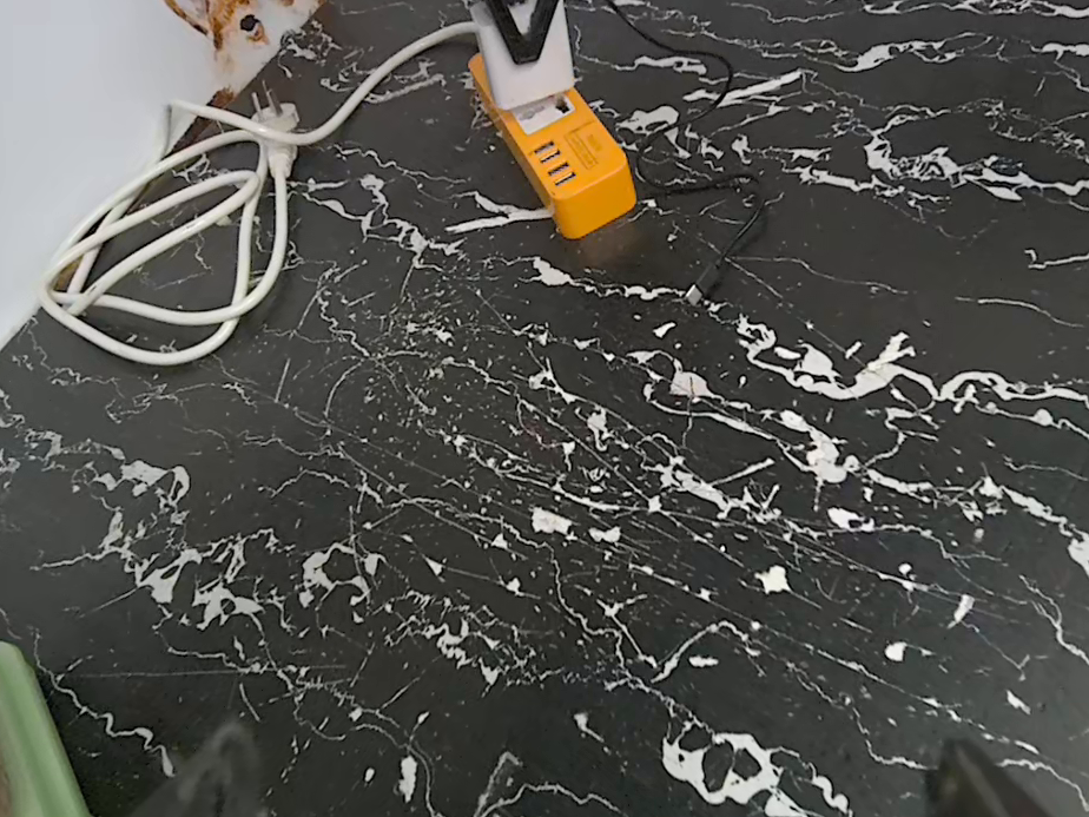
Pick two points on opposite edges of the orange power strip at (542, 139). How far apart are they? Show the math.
Real span ≈ 5.2 cm
Opposite edges: (515, 156), (590, 111)
Span in pixels = √((590 − 515)² + (156 − 111)²) = 87 px
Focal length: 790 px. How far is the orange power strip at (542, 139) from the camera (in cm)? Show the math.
Distance from the camera = focal length × real span / span in pixels = 790 × 5.2 / 87 = 47.2 cm
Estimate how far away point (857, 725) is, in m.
0.294
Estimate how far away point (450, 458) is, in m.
0.400
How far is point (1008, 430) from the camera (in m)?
0.343
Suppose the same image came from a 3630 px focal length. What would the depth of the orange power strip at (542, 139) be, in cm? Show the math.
Distance from the camera = focal length × real span / span in pixels = 3630 × 5.2 / 87 = 217.0 cm
